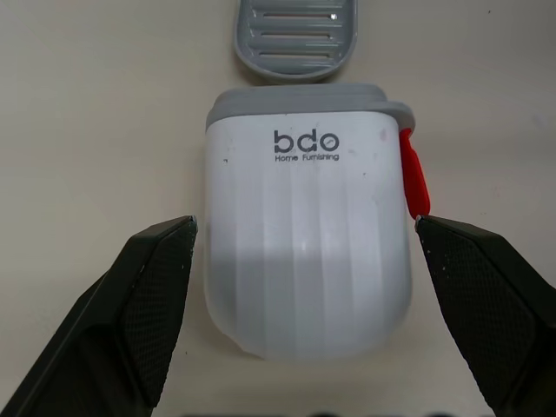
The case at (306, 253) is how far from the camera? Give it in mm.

94 mm.

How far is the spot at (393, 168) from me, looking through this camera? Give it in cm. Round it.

10 cm.

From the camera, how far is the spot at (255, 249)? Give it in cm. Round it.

10 cm.

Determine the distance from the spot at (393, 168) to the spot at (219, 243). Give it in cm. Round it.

6 cm.

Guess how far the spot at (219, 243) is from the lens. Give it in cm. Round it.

10 cm.

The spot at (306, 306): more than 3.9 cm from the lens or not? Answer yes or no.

Yes.

